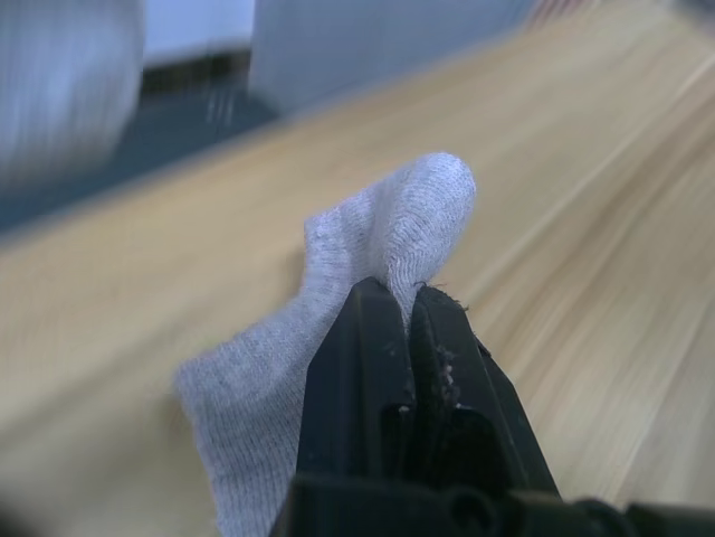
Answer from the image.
range to point (435, 344) ... 7.2 cm
Euclidean distance point (400, 256) to point (336, 260) ... 3.3 cm
point (336, 260)-point (435, 260) closer to camera ... point (435, 260)
distance camera to point (321, 359) ... 7.3 cm
